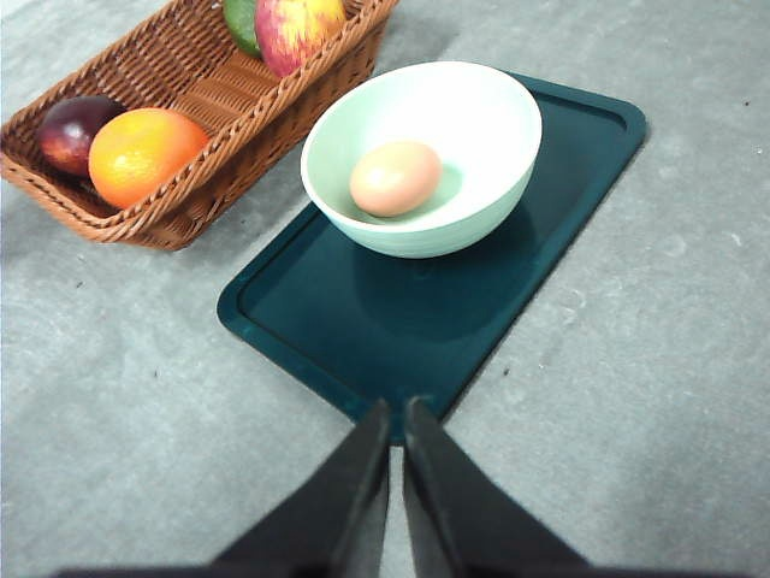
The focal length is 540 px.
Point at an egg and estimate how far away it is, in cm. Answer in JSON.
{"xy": [397, 175], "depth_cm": 31.4}
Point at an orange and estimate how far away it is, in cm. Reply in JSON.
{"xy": [140, 149], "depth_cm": 34.3}
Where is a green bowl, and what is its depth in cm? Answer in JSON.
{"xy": [469, 111], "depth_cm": 33.6}
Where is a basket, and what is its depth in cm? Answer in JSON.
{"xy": [181, 63], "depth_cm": 46.8}
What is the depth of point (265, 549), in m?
0.069
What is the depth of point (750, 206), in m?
0.302
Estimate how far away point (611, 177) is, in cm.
32.5
